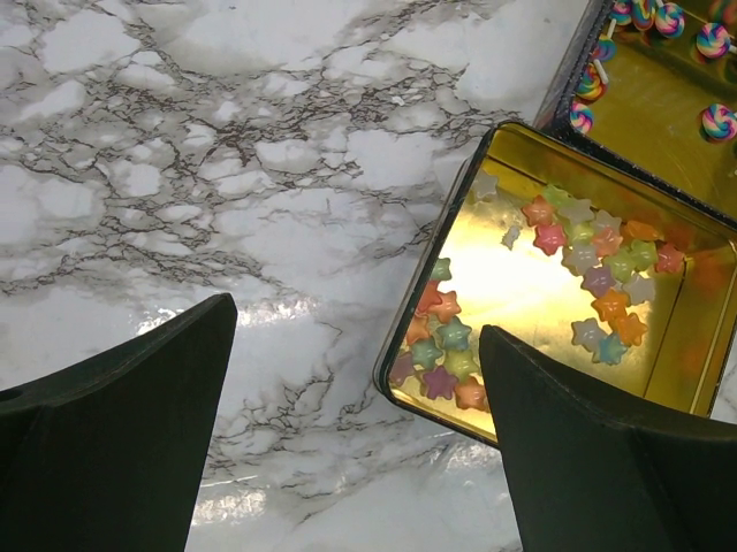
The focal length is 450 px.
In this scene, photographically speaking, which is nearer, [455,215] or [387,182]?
[455,215]

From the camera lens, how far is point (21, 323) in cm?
25.9

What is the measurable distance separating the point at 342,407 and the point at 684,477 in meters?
0.233

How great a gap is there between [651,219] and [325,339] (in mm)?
221

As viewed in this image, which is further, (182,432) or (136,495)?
(182,432)

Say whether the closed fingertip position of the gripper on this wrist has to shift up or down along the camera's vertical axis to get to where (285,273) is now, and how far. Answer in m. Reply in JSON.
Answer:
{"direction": "up", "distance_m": 0.024}

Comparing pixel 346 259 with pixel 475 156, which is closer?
pixel 475 156

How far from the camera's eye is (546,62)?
0.319 m

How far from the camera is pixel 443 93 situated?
0.307m

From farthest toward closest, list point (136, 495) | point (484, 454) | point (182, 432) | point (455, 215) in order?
point (484, 454) > point (455, 215) > point (182, 432) > point (136, 495)

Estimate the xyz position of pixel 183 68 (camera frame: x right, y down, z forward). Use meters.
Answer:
(-0.122, -0.138, 0.289)

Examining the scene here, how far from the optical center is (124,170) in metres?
0.277

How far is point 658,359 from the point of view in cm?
29.5

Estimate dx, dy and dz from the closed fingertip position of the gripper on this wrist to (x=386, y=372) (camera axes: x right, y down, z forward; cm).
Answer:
(1.4, 2.7, 8.0)

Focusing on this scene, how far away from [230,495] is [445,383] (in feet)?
0.464

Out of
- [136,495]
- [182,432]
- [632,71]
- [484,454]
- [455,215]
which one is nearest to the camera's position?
[136,495]

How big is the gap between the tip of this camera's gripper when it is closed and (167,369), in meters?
0.060

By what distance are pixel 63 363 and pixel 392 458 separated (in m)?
0.200

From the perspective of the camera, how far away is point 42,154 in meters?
0.273

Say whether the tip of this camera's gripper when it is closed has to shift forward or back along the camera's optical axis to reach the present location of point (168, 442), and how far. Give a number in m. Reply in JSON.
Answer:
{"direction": "back", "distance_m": 0.043}

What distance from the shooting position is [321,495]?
0.870ft

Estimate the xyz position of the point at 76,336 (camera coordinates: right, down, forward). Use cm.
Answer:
(-17.3, 3.2, 26.2)

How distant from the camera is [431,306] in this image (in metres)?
0.278

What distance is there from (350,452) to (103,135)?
0.249m

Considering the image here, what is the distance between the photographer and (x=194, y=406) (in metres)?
0.121

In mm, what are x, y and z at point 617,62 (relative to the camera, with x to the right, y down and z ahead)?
(176, -156, 318)

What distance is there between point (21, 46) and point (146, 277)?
16.8 centimetres
